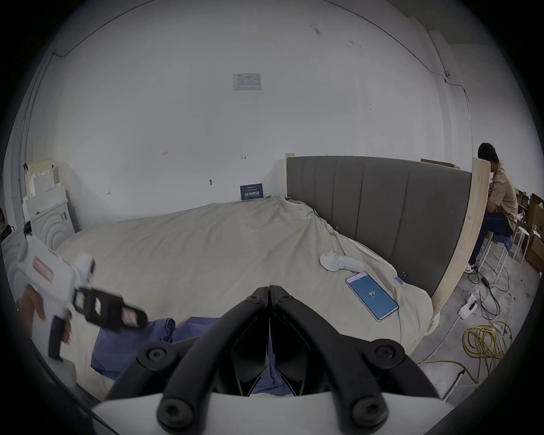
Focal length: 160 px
Query: Compare the spot at pixel [277, 111] with the spot at pixel [180, 316]: which one is closer to the camera?
Result: spot at pixel [180, 316]
Query: Compare the spot at pixel [329, 204] with the spot at pixel [311, 106]: which one is closer to the camera?
Result: spot at pixel [329, 204]
Query: Compare the spot at pixel [144, 246] with the spot at pixel [384, 184]: which one is closer to the camera?
Result: spot at pixel [384, 184]
Query: What's the z-distance of the spot at pixel [246, 160] from the camera? (Unit: centimeters) Number only.
Result: 117.3
Query: Report the point-to-point distance between the spot at pixel [311, 106] and the spot at pixel [180, 316]. (Unit: centimeters) Number only.
Result: 156.0
